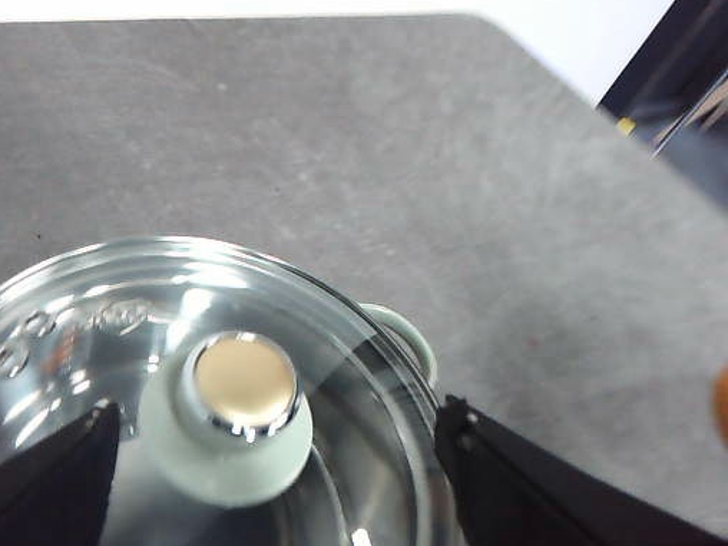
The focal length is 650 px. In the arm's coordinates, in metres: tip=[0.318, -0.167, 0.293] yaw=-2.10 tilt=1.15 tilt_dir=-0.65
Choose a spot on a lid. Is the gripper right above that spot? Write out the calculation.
Lid: at (171, 419)
Where the gripper would land: below the picture
Gap right in the picture ≈ -0.015 m
Gap up in the picture ≈ 0.065 m
Picture right, in the arm's axes = (cos(yaw), sin(yaw)) = (cos(-2.10), sin(-2.10)) = (-0.505, -0.863)
Picture up, in the arm's axes = (-sin(yaw), cos(yaw)) = (0.863, -0.505)
Move = gap right × picture right + gap up × picture up = -0.015 × (-0.505, -0.863) + 0.065 × (0.863, -0.505) = (0.064, -0.020) m
Goal = tip + move = (0.318, -0.167) + (0.064, -0.020) = (0.382, -0.187) m
Distance to move = √(0.064² + (-0.020)²) = 0.067 m
Lined up (within 0.02 m)? 0.067 ≥ 0.02, so no
